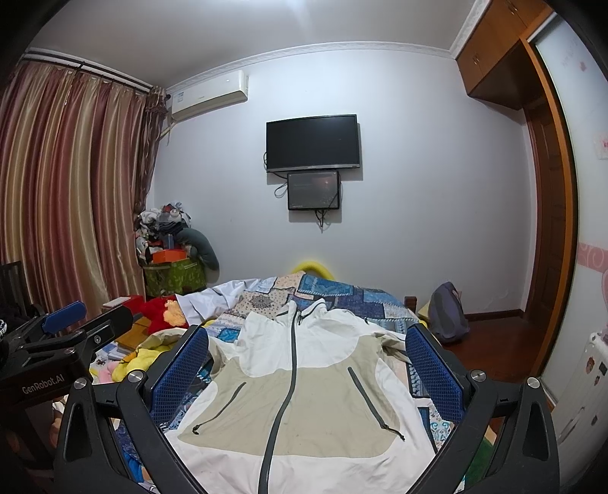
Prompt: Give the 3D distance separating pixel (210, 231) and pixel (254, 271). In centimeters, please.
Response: About 57.8 cm, straight-line.

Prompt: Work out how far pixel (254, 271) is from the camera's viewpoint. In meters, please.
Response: Its depth is about 2.039 m.

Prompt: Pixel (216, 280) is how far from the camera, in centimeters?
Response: Estimated at 213.0 cm.

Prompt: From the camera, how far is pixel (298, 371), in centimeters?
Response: Approximately 54.4 cm.

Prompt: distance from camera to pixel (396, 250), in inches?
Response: I'd say 69.6 in.

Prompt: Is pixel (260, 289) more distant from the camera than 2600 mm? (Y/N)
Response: N

